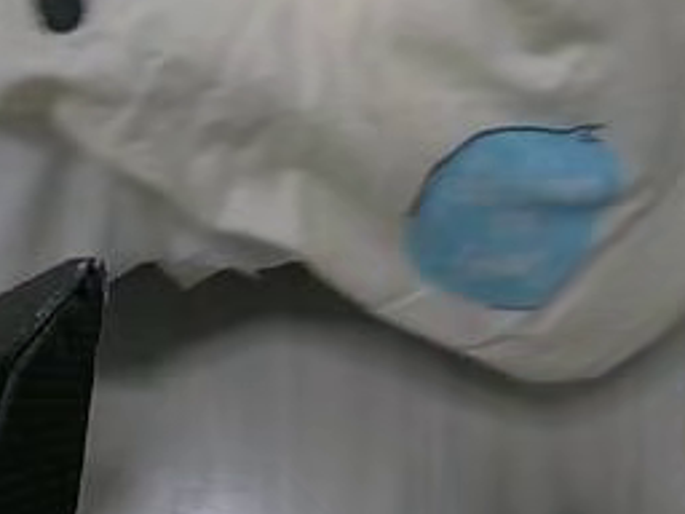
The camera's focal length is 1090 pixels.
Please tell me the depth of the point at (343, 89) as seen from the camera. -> About 13.6 inches
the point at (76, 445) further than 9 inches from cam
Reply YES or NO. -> NO
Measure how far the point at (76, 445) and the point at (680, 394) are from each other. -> About 28.3 inches
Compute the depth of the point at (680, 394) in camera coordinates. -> About 30.1 inches
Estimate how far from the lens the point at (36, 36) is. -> About 13.3 inches
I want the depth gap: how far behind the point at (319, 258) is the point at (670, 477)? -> About 13.6 inches
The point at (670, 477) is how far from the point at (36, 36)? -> About 22.0 inches
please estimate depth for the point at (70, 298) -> About 3.9 inches
